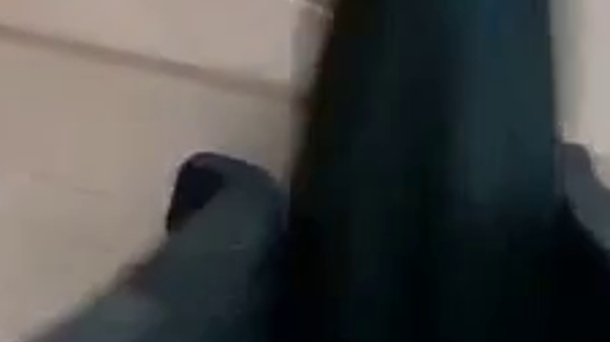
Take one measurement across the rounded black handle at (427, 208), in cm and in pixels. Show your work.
Actual size: about 2.6 cm
Opposite edges: (292, 199), (560, 218)
Size in pixels = sqrt((560 - 292)^2 + (218 - 199)^2) = 269 px
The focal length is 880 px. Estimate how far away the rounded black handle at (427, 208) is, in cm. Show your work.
Depth = focal length * actual size / size in pixels = 880 * 2.6 / 269 = 8.5 cm
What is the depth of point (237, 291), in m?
0.072
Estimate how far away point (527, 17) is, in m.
0.085
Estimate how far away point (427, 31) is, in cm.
8.3
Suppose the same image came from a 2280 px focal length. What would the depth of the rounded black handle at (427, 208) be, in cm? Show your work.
Depth = focal length * actual size / size in pixels = 2280 * 2.6 / 269 = 22.0 cm
